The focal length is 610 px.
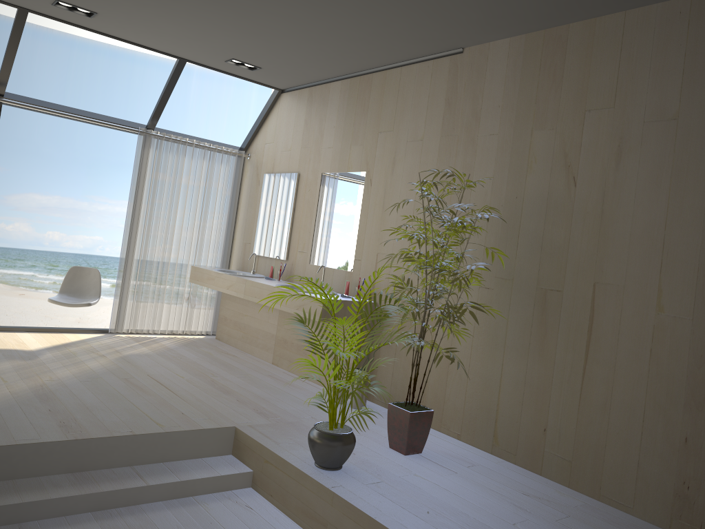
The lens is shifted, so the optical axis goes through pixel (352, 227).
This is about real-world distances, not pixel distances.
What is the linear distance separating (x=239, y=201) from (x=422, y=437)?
13.1ft

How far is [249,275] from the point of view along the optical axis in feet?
20.3

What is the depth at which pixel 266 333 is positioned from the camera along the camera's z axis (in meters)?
5.88

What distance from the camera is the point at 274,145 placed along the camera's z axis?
6491 millimetres

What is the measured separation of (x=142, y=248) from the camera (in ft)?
20.5

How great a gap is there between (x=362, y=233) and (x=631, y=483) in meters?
2.72

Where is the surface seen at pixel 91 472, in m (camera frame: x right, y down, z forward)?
(-1.37, 1.28, 3.19)

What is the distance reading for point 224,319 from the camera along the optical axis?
259 inches

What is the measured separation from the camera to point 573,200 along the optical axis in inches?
144

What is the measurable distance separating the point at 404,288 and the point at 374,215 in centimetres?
153

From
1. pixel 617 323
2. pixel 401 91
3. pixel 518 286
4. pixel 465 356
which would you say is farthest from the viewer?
pixel 401 91

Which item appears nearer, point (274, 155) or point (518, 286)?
point (518, 286)

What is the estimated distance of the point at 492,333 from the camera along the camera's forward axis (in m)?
3.98

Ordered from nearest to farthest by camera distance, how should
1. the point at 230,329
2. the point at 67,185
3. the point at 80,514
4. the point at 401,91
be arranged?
the point at 80,514 < the point at 401,91 < the point at 230,329 < the point at 67,185

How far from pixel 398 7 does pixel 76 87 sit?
44.3ft

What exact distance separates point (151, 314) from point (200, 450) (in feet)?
9.96

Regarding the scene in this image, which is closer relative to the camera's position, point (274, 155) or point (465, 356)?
point (465, 356)

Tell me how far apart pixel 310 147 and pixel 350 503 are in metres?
3.75

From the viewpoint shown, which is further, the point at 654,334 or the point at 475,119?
the point at 475,119

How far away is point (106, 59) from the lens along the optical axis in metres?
15.5

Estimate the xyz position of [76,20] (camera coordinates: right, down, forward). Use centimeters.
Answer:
(-230, -173, 509)

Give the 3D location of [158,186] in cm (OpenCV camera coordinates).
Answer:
(-201, -43, 631)

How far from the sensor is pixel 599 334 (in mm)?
3415
